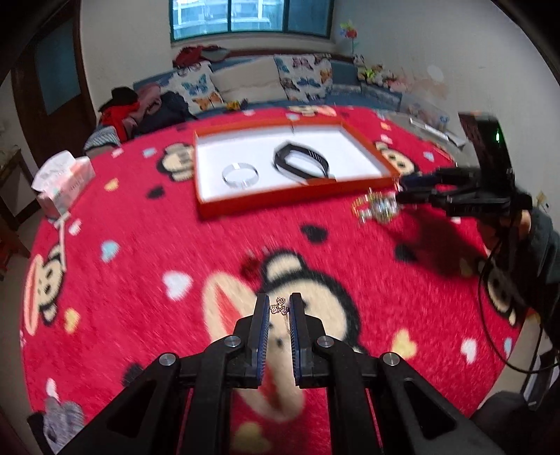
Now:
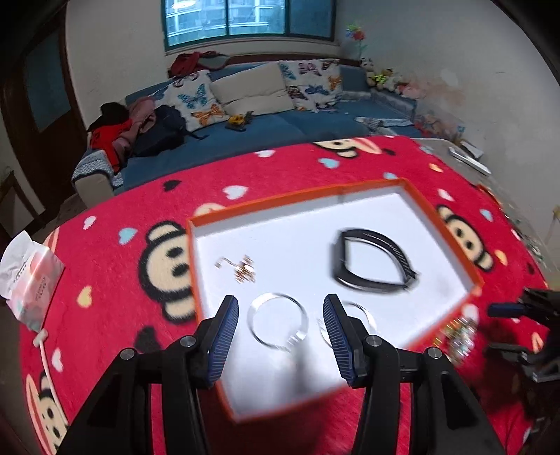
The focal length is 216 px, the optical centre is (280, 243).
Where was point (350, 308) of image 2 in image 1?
[288, 173]
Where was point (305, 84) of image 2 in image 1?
[297, 77]
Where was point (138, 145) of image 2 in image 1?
[144, 124]
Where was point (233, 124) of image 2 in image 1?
[230, 110]
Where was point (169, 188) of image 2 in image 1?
[180, 130]
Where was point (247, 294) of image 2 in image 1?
[224, 165]
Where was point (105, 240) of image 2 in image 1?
[132, 157]
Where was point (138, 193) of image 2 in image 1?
[157, 134]
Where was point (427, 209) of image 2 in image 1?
[360, 139]
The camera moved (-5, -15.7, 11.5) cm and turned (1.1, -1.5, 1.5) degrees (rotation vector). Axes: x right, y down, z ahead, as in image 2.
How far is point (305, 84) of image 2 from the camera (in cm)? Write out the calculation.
In image 1: (297, 77)
Lens distortion: too large to triangulate
Estimated depth ~ 137.1 cm
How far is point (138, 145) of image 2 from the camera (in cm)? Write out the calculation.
In image 1: (144, 124)
Lens distortion: too large to triangulate
Estimated depth ~ 95.0 cm
